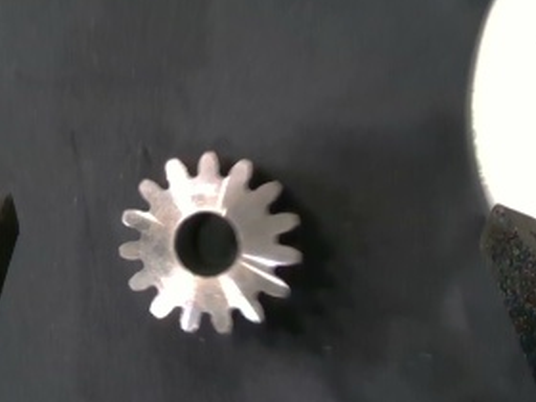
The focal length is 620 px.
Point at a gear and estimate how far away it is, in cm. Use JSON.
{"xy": [209, 288], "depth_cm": 14.7}
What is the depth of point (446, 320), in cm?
16.2
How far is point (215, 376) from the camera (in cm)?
17.3
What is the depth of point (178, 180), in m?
0.146
